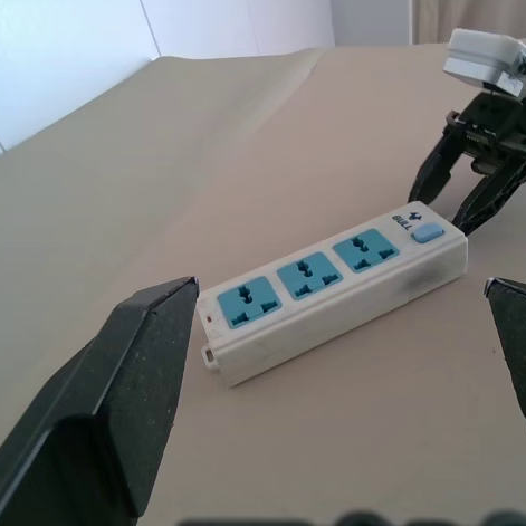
Q: If a strip of tape covers one side edge of the picture far enough to hide the power strip @ 266,316 but not the small blue switch @ 431,230, which edge is it on: right or left?
A: left
Q: Scanning the image like a line of English text, which would you come to first, the small blue switch @ 431,230 or the power strip @ 266,316?
A: the power strip
